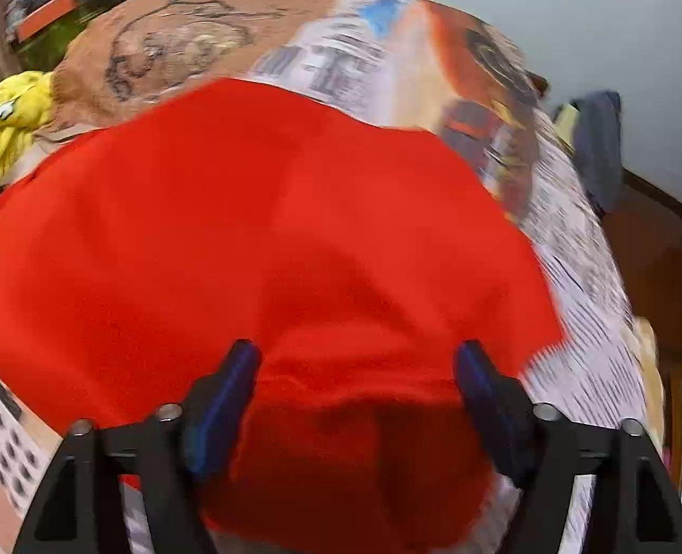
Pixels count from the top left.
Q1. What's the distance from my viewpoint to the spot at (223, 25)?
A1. 0.335 m

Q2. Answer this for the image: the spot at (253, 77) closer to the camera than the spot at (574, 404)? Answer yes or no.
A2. no

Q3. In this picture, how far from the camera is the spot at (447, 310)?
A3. 0.138 m

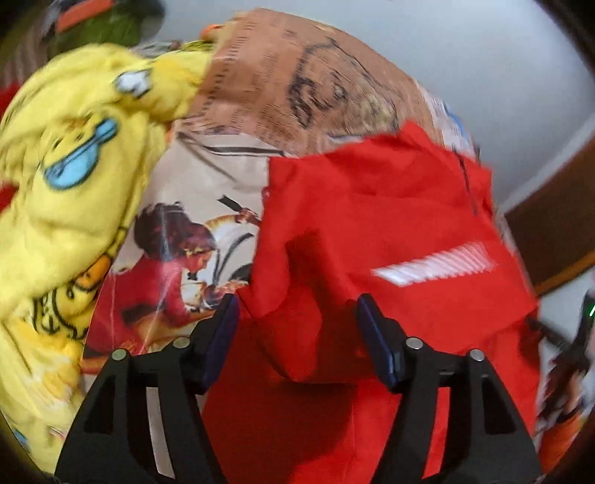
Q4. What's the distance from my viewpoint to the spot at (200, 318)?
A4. 0.165 m

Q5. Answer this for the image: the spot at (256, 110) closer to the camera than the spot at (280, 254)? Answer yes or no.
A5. no

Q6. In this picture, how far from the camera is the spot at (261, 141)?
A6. 0.266 m

